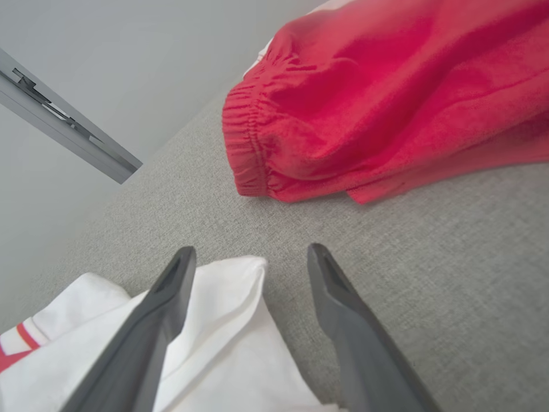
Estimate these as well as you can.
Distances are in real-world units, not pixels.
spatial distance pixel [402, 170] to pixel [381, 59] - 7.0 cm
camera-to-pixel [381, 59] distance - 15.6 cm
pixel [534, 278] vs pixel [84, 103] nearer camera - pixel [534, 278]
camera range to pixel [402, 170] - 12.2 cm
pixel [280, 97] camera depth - 12.6 cm
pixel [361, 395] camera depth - 6.1 cm
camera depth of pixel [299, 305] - 12.4 cm
